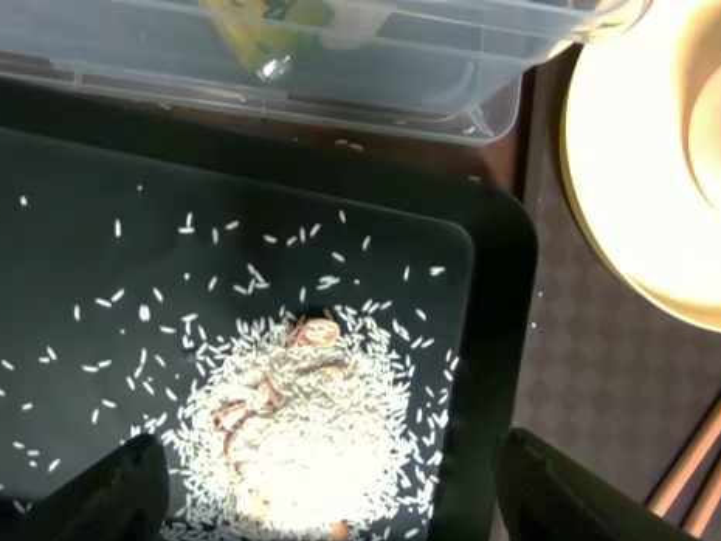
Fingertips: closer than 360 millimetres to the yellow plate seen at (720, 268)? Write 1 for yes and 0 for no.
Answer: 1
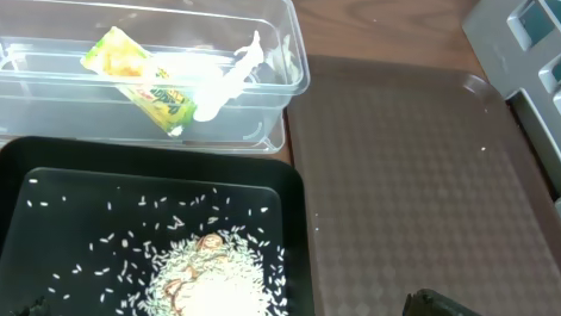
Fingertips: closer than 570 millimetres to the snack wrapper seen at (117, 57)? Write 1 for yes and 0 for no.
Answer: 1
